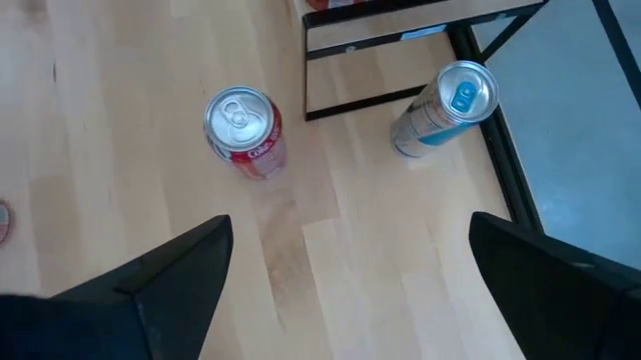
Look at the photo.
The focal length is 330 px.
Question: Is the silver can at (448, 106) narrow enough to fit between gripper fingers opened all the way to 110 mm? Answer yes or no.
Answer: Yes

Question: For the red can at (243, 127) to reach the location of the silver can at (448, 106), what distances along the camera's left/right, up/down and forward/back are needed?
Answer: Right 162 mm, up 17 mm and forward 1 mm

